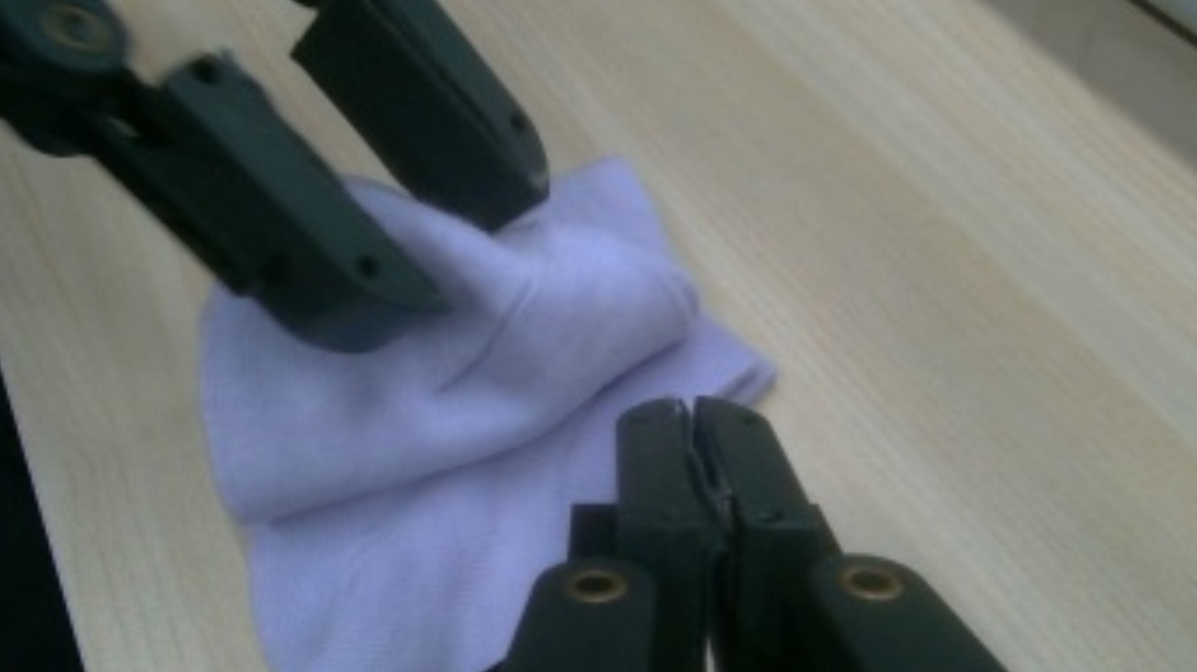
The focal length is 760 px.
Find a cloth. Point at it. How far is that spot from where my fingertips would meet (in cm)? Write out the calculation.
Where the fingertips would meet: at (674, 453), depth ≈ 11.2 cm
Cloth: at (407, 456), depth ≈ 13.0 cm
Forward = object depth - fingertip depth = 13.0 - 11.2 = 1.8 cm
Right of the fingertips ≈ -4.4 cm
Down from the fingertips ≈ 0.2 cm
Distance = √(forward² + right² + down²) = √(1.8² + (-4.4)² + 0.2²) = 4.8 cm
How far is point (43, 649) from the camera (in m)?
0.221
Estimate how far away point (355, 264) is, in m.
0.095
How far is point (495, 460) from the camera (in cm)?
14.1
